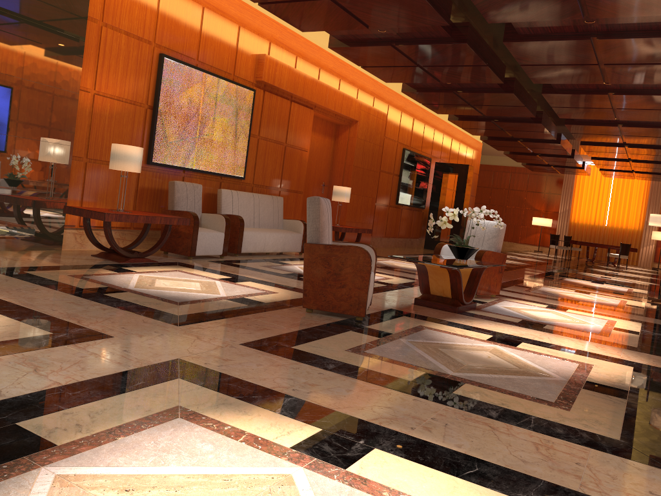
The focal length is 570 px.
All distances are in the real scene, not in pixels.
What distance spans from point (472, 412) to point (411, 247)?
44.1 feet

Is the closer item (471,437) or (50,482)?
(50,482)

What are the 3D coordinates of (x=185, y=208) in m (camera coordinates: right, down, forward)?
(-1.91, -0.22, 7.54)

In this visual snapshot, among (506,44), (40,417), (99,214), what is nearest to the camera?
(40,417)

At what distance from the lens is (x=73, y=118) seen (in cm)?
645

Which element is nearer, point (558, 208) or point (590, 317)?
point (590, 317)

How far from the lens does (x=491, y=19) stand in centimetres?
664

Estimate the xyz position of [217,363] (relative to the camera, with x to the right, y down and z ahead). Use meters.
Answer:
(-0.60, 0.73, 3.03)

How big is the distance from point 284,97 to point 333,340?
6862 millimetres

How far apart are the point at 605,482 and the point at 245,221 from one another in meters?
7.17

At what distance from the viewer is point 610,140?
1367cm

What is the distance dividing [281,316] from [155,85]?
4367 millimetres

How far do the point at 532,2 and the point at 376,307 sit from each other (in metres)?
3.59

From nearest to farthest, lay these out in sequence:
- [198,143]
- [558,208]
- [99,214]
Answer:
[99,214] → [198,143] → [558,208]

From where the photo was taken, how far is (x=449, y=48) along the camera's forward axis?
7964 mm

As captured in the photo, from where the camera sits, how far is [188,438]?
6.82 ft

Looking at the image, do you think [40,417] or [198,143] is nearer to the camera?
[40,417]

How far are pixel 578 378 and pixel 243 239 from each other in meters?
5.43

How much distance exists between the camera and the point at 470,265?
5.59 meters

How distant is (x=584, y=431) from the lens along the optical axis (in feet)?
8.87

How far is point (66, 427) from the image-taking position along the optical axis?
2039 millimetres

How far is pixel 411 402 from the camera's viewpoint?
279 cm

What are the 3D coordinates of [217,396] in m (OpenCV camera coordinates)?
(-0.50, 0.76, 2.54)
